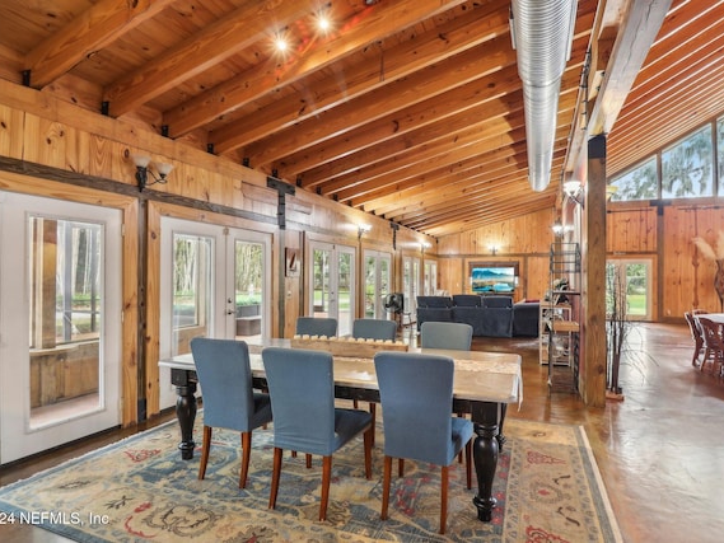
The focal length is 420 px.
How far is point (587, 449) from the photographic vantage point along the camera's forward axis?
119 inches

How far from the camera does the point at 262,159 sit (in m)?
5.07

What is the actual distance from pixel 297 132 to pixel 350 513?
3.93 m

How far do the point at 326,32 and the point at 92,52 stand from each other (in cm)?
155

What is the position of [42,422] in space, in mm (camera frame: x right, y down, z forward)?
(-2304, 1094, 3099)

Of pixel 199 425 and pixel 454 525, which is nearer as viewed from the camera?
pixel 454 525

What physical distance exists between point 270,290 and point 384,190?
10.3 ft

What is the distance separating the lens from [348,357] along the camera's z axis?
292 centimetres

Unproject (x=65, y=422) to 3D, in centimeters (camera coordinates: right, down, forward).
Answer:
(-222, 113, 321)

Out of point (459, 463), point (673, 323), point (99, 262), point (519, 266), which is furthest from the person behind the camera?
point (519, 266)

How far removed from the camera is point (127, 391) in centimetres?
363

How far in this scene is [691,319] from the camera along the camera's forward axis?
596 centimetres

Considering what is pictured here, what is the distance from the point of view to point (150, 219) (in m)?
3.79

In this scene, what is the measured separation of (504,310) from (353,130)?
16.1 feet

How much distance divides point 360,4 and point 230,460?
3.29 meters

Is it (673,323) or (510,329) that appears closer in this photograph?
(510,329)

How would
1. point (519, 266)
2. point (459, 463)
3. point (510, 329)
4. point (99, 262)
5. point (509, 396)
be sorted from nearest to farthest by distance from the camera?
point (509, 396)
point (459, 463)
point (99, 262)
point (510, 329)
point (519, 266)

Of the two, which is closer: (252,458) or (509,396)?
(509,396)

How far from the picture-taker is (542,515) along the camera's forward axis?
219 centimetres

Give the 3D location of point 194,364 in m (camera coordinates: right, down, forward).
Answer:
(-1.11, 0.61, 2.80)

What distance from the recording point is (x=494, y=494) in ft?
7.91

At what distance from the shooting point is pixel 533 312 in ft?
27.0

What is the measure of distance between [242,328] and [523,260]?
9847mm
